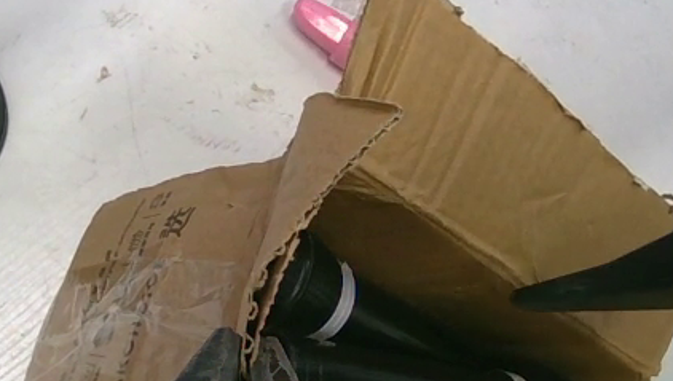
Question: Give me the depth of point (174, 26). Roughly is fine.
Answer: Roughly 44 cm from the viewpoint.

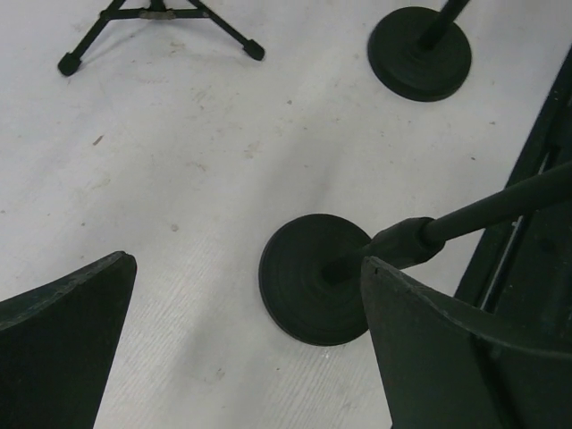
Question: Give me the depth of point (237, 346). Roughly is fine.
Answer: Roughly 31 cm from the viewpoint.

